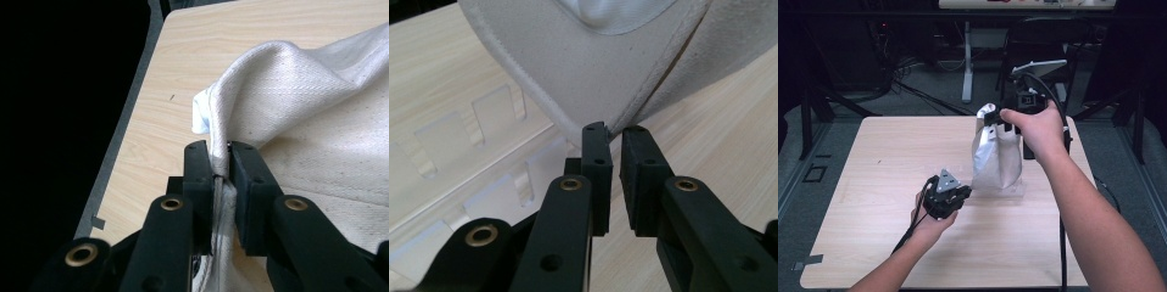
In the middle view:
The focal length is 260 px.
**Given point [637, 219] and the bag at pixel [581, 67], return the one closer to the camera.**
Point [637, 219], I think.

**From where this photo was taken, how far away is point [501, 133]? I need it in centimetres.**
It's roughly 21.0 centimetres from the lens.

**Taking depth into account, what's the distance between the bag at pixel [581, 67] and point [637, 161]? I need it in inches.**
4.1 inches or so.

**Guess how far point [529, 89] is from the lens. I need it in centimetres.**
Close to 17.8 centimetres.

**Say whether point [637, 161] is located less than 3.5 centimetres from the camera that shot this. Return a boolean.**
False

